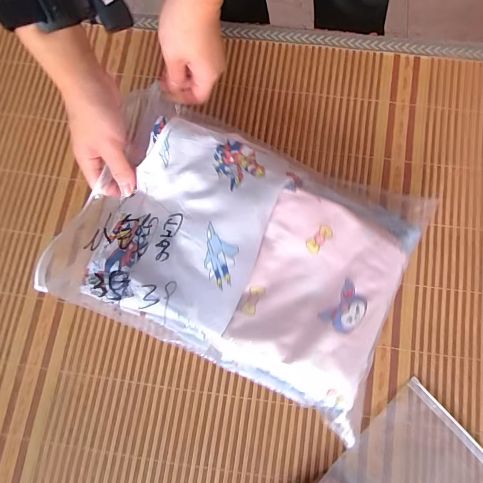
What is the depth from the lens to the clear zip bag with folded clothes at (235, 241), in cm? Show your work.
Opposite edges: (40, 256), (361, 418)
Real span parallel to the image plane ~ 37.5 cm
Apparent span = sqrt((361 - 40)**2 + (418 - 256)**2) = 360 px
Focal length ~ 330 px
Depth = focal length * real span / apparent span = 330 * 37.5 / 360 = 34.4 cm
